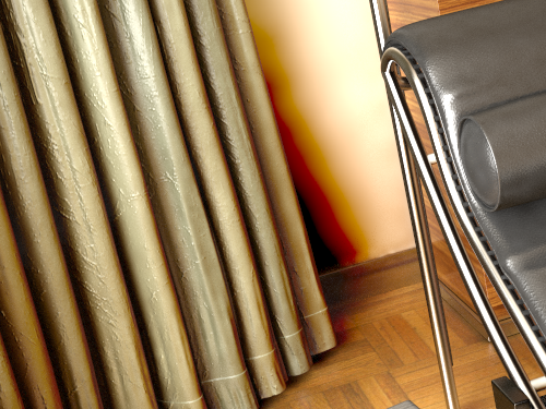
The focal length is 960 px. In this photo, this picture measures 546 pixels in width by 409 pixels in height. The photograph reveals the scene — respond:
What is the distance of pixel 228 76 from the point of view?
198 cm

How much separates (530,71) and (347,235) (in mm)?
1175

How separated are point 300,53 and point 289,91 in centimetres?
9

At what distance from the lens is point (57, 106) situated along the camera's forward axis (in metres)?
1.71

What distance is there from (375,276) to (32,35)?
1.17 meters

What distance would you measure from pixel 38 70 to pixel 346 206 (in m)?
0.98

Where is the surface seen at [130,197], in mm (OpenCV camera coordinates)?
(-265, -13, 1821)

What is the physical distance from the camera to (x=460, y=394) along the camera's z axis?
1.95 m

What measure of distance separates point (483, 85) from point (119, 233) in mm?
829

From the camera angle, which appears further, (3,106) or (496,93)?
(3,106)

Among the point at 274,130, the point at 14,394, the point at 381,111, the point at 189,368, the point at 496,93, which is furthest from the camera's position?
the point at 381,111

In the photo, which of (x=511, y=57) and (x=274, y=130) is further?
(x=274, y=130)

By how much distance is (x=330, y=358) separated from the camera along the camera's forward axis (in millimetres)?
2230

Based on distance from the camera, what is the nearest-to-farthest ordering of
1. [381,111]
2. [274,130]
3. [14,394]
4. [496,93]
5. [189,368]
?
[496,93]
[14,394]
[189,368]
[274,130]
[381,111]

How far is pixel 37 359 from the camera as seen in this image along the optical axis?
1.68m

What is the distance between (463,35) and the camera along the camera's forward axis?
4.46 ft

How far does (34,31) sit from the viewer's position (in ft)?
5.48

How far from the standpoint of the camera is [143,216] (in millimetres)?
1831

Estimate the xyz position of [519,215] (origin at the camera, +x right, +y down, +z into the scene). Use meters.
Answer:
(0.33, 0.01, 1.26)

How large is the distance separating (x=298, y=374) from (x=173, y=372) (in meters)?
0.33

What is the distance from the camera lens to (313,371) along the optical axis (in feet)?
7.17

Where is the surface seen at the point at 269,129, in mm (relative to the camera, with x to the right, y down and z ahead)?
(-8, -163, 2088)

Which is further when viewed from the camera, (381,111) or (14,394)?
(381,111)
